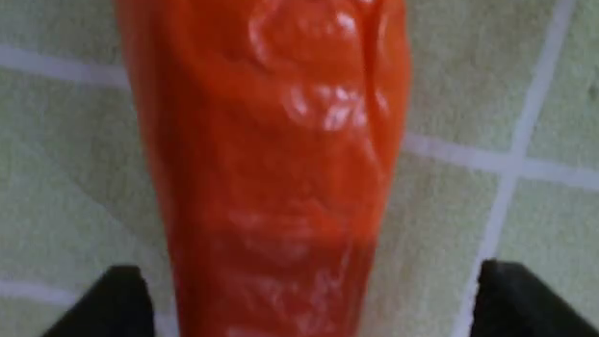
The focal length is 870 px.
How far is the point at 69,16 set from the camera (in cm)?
13.2

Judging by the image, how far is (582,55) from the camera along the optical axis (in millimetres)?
135

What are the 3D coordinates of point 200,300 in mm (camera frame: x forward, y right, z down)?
(111, -12, 17)

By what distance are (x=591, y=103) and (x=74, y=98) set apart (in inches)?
3.21

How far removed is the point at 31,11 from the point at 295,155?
54mm

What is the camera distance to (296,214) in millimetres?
106

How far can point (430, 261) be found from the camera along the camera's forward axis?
5.74 inches

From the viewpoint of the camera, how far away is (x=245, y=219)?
0.105 metres

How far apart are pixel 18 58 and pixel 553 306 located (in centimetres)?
8.6

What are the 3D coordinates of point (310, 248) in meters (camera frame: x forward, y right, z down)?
(0.109, 0.001, 0.010)

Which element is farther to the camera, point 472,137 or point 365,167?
point 472,137

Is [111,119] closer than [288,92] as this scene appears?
No

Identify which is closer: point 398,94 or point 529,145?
point 398,94

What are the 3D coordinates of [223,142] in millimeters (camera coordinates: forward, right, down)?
(101, -9, -3)

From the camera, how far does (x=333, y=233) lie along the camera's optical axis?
0.109 meters

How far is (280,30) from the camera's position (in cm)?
9.6

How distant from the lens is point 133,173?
14.0 centimetres

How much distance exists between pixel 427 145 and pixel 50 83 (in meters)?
0.060

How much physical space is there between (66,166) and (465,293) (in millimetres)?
69

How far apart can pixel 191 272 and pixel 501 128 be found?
5.8 cm

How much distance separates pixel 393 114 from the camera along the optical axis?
108 millimetres
